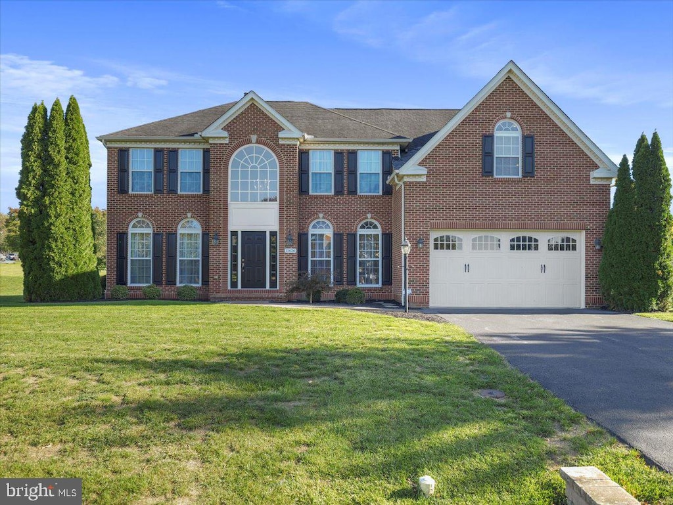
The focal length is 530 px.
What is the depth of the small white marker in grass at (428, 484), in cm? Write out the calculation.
Opposite edges: (427, 475), (427, 497)
Real size ≈ 15.2 cm
Size in pixels = 497 − 475 = 22 px
Depth = focal length × real size / size in pixels = 530 × 15.2 / 22 = 366.2 cm
